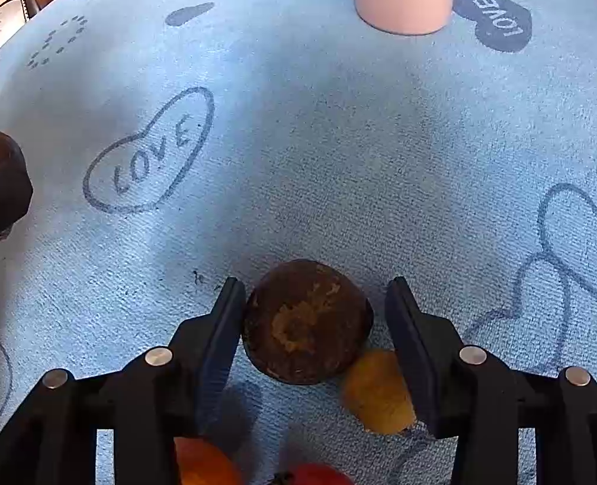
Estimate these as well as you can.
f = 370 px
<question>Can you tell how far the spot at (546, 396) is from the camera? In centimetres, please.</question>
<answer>Estimated at 6.6 centimetres.</answer>
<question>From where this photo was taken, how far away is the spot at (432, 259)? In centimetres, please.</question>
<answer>Roughly 13.1 centimetres from the viewpoint.</answer>
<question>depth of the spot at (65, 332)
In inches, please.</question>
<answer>Looks like 5.4 inches.</answer>
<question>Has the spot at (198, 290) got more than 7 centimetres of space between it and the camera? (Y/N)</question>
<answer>Y.</answer>
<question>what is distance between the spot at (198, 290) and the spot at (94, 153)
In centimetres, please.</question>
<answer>They're about 10.3 centimetres apart.</answer>
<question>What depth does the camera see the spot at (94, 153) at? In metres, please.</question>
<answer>Close to 0.172 metres.</answer>
